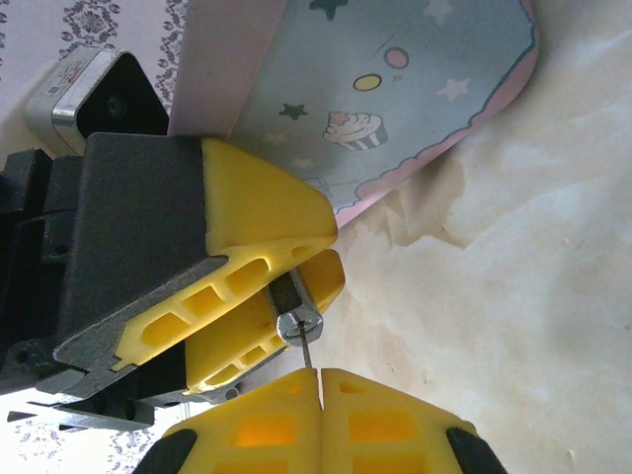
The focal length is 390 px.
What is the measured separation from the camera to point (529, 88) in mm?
91

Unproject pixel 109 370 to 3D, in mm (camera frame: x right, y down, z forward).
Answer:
(-48, 31, 88)

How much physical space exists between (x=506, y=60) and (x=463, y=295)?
0.057 meters

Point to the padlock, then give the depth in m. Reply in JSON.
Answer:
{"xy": [295, 318], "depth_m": 0.110}

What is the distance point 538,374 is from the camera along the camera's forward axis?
8.1 centimetres

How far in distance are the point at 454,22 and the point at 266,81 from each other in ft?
0.128

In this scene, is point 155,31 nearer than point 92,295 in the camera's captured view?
No

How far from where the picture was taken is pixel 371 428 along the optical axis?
2.86 inches

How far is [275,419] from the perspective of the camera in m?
0.071

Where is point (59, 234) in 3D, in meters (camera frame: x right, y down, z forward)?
(-0.060, -0.001, 0.089)

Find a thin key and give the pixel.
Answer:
[307,355]

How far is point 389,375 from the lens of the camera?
0.128 m

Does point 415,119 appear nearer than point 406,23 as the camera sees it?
No

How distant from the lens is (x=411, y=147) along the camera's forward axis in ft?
0.349

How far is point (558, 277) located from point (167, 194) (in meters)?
0.084

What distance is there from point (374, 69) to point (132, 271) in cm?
6.4

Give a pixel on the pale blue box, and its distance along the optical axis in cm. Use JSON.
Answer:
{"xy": [395, 89], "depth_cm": 8.7}

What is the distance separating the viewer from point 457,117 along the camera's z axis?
96 millimetres

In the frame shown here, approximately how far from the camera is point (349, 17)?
70 mm
